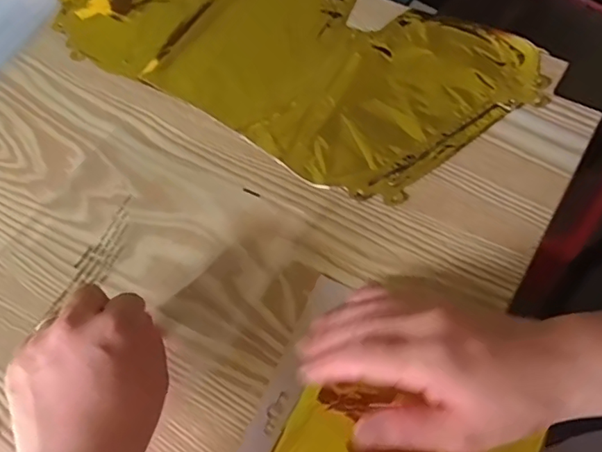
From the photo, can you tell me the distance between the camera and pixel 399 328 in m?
0.29

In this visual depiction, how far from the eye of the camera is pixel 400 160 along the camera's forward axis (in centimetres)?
42.5

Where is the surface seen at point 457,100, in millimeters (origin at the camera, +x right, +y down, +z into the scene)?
(130, -104, 447)

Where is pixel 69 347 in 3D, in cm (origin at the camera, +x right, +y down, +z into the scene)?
(-11.5, 6.0, 26.7)

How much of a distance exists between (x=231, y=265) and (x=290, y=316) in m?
0.06

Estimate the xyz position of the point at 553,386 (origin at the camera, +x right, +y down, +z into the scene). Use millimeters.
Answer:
(129, 82, 274)

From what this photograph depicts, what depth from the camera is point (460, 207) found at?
402mm

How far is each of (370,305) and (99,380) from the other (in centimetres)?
15.5

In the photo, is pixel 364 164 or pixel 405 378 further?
pixel 364 164

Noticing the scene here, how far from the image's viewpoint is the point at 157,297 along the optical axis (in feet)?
1.25

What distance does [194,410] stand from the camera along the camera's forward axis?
1.118 feet

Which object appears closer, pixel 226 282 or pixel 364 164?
pixel 226 282

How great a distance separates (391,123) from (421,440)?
0.25 meters

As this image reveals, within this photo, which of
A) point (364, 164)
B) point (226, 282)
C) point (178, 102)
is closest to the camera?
point (226, 282)

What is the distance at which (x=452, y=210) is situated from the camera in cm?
40.1

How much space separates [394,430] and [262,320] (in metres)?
0.12

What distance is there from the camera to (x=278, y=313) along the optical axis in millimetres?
370

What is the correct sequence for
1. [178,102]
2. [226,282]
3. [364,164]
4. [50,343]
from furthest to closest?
[178,102], [364,164], [226,282], [50,343]

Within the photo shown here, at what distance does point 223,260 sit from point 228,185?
66 millimetres

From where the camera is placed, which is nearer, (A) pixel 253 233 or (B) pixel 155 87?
(A) pixel 253 233

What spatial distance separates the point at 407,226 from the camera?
1.304 feet

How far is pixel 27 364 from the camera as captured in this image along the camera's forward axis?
272 mm

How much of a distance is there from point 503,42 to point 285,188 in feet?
0.80
